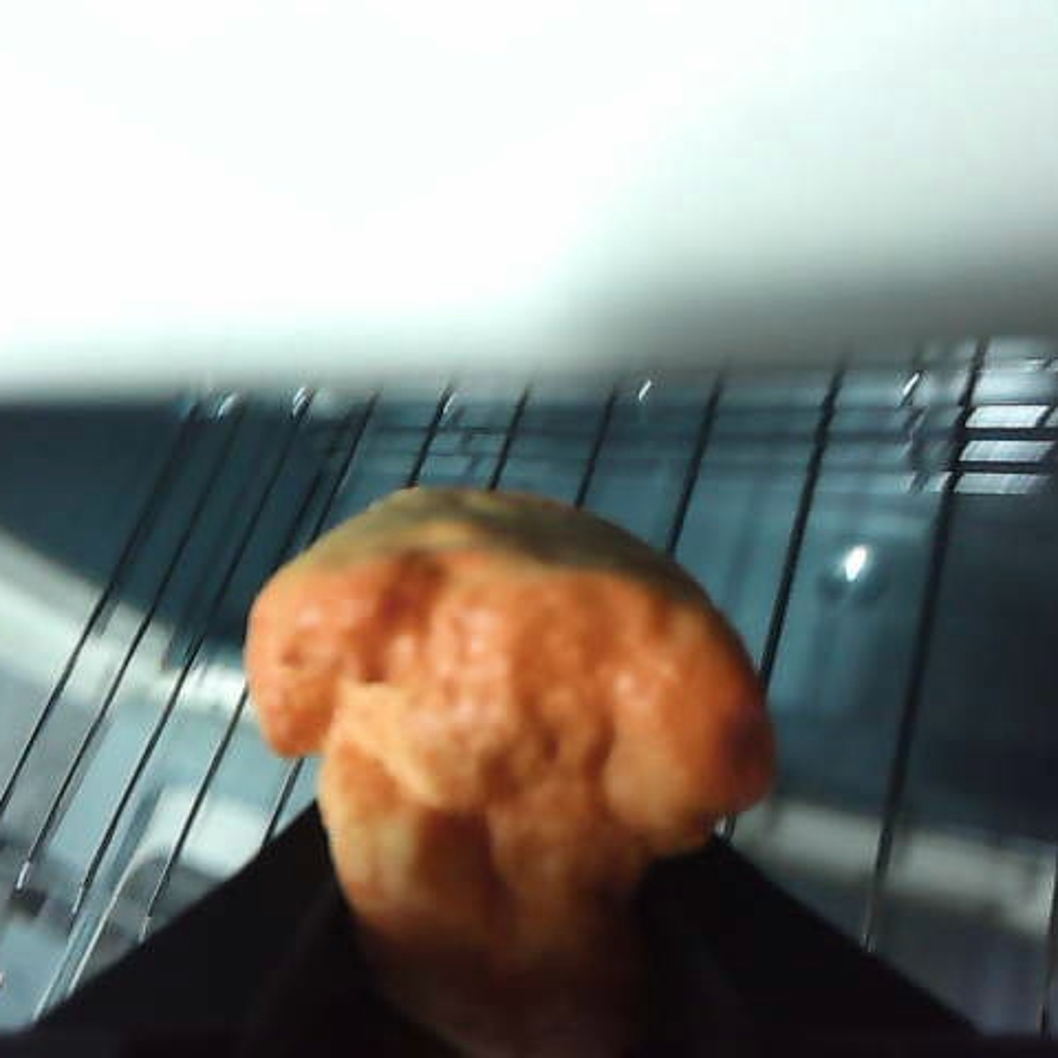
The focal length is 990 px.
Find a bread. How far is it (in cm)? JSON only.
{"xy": [503, 695], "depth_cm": 7.8}
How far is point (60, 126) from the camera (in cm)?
9.7
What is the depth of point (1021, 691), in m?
0.203
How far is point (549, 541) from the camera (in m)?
0.090
